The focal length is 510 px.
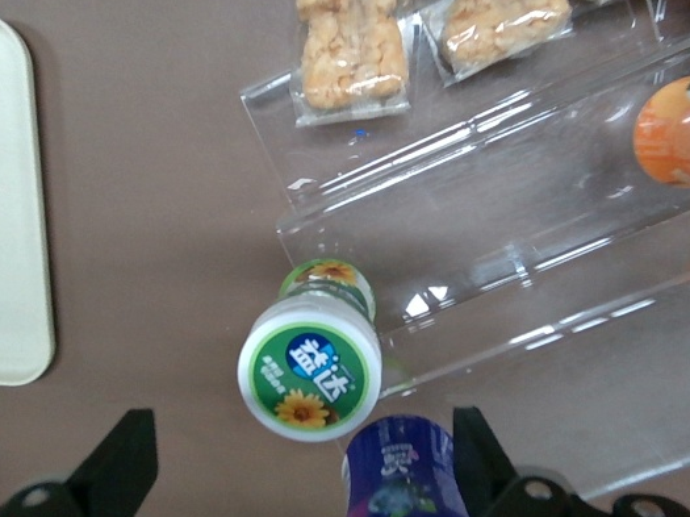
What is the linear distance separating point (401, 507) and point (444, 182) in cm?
22.5

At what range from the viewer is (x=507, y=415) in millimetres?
375

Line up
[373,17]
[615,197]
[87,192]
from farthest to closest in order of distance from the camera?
[87,192]
[615,197]
[373,17]

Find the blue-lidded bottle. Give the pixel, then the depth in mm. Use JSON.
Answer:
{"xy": [404, 476], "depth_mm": 178}

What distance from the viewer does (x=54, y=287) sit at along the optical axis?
374 mm

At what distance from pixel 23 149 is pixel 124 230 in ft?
0.296

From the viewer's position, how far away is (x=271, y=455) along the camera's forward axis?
39.4cm

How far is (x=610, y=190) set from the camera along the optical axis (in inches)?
13.09

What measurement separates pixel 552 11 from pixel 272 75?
0.173 m

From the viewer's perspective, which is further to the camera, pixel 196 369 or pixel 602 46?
pixel 196 369

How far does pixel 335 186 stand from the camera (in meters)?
0.344

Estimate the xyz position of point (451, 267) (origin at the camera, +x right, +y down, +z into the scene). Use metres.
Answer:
(0.074, 0.006, 0.352)

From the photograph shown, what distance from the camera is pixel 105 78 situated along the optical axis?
0.338 metres

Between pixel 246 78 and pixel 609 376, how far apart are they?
328mm

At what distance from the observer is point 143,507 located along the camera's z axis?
41.1cm

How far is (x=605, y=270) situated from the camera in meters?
0.347

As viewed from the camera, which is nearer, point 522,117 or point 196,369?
point 522,117

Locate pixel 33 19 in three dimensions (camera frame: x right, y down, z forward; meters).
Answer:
(-0.211, -0.162, 0.332)
